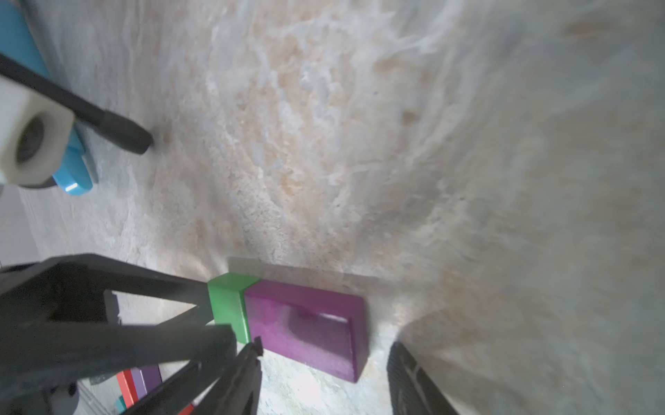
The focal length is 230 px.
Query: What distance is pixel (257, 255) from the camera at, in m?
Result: 0.133
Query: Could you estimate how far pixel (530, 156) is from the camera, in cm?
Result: 6.5
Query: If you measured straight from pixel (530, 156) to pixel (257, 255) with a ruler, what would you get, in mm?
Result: 123
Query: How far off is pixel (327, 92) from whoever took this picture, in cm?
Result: 9.2
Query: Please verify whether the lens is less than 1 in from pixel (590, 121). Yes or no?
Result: No.
